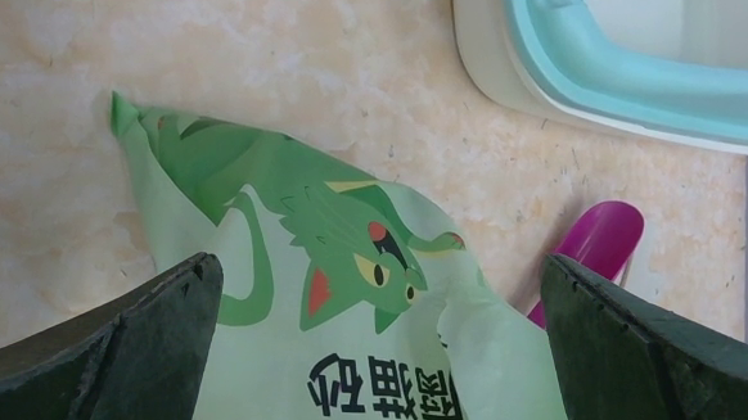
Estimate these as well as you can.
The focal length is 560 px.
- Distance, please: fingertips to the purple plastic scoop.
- I estimate 0.430 m.
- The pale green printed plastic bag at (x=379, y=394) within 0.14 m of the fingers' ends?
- Yep.
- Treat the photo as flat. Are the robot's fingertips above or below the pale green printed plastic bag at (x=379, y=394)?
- In the photo, the robot's fingertips are above the pale green printed plastic bag at (x=379, y=394).
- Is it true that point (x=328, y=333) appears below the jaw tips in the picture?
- Yep.
